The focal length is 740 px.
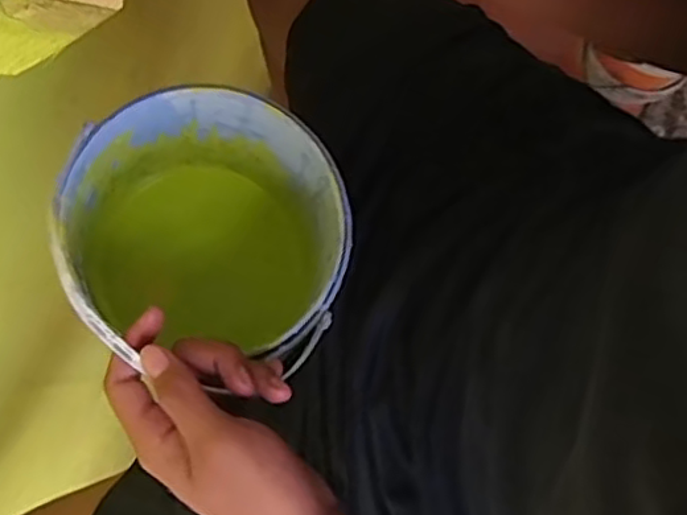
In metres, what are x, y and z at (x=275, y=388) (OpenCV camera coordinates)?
(-0.036, 0.068, 0.395)

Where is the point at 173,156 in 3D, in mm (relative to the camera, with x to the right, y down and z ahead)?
(-143, -85, 611)

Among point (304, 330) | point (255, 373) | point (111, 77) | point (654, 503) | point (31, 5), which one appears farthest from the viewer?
point (111, 77)

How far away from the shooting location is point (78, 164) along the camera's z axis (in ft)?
1.474

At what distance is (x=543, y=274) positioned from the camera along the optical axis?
0.370m

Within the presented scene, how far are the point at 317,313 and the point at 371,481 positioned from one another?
11.0 centimetres

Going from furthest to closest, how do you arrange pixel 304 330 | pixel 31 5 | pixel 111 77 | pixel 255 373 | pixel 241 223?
pixel 111 77, pixel 241 223, pixel 304 330, pixel 255 373, pixel 31 5

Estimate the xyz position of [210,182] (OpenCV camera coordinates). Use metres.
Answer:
(-0.114, -0.064, 0.625)

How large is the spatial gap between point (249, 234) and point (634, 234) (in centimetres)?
37.5

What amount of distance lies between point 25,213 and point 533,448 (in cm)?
59.0

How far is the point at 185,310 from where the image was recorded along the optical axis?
629mm

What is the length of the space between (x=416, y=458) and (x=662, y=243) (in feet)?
0.670

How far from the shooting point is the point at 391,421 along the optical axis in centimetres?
46.5

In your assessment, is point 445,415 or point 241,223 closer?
point 445,415

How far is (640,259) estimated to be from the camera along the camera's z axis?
304 millimetres

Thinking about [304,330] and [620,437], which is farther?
[304,330]

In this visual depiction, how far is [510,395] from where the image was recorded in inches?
14.34

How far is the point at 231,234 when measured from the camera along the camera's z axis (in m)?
0.632

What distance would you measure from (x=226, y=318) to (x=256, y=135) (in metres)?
0.183

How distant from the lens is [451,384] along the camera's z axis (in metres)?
0.417

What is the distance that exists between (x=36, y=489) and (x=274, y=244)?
1.665ft

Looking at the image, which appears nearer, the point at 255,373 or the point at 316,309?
the point at 255,373

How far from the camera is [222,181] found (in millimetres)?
627
